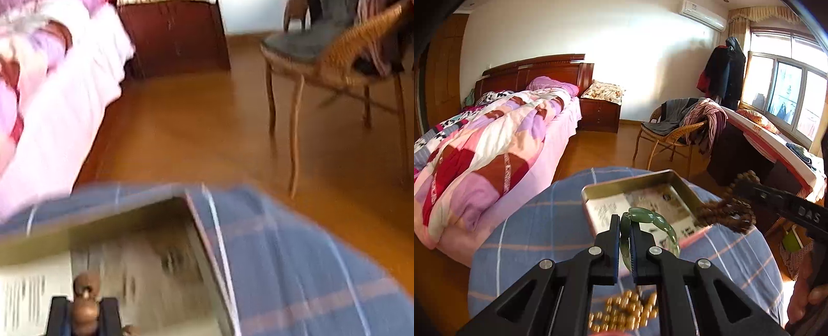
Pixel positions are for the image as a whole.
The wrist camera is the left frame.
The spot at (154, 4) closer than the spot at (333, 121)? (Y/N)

N

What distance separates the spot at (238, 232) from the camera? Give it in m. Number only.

0.33

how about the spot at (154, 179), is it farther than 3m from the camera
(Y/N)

N

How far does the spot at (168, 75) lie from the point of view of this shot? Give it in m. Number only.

2.12

